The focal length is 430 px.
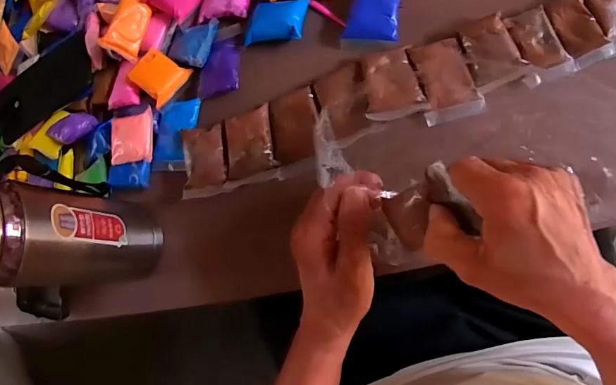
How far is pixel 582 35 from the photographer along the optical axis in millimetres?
325

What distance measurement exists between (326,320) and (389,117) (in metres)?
0.18

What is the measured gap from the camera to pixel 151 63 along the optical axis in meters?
0.43

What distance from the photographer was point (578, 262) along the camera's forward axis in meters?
0.21

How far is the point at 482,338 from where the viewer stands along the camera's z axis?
39.3 centimetres

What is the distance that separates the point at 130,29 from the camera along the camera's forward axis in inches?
16.66

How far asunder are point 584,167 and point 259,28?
0.34 metres

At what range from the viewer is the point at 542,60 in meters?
0.33

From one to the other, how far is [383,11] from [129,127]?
0.28 m

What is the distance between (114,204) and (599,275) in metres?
0.44

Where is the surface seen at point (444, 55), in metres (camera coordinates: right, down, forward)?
(0.117, -0.124, 0.360)

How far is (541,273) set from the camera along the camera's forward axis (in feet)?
0.71

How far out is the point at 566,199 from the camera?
0.22 meters

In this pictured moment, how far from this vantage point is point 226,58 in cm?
42.1

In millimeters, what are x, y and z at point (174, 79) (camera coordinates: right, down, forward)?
(-144, -115, 430)

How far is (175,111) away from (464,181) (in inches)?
12.30

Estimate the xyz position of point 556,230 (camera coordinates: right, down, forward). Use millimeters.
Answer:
(138, 21, 213)
